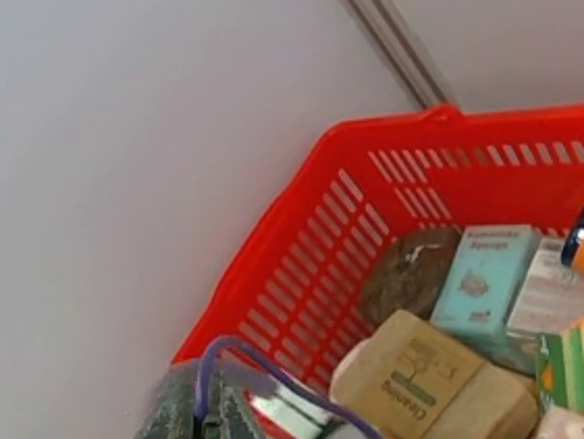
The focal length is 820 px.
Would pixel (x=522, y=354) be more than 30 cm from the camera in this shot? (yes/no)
yes

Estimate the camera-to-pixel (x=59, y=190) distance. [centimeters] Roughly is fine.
68 cm

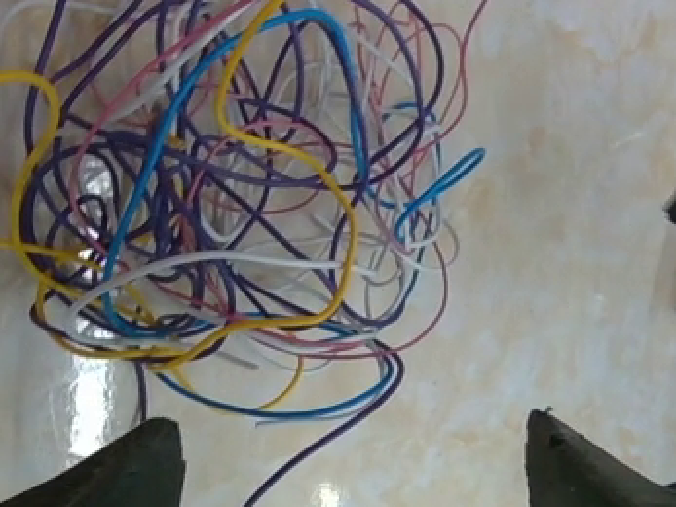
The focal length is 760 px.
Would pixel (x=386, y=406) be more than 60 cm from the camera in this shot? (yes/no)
no

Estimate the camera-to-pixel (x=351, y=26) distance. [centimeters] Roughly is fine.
28 cm

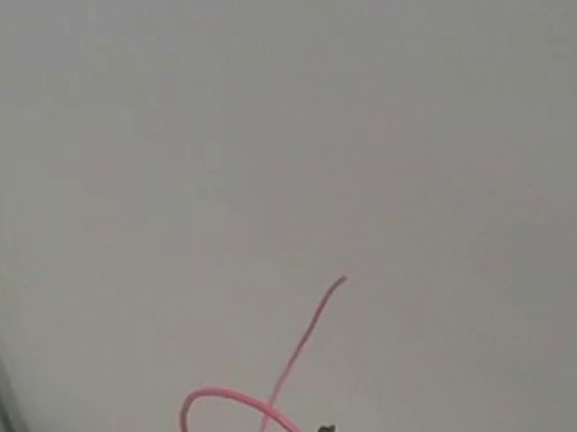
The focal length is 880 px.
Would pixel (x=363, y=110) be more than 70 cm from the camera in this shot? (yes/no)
no

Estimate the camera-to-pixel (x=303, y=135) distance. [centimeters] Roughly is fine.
40 cm

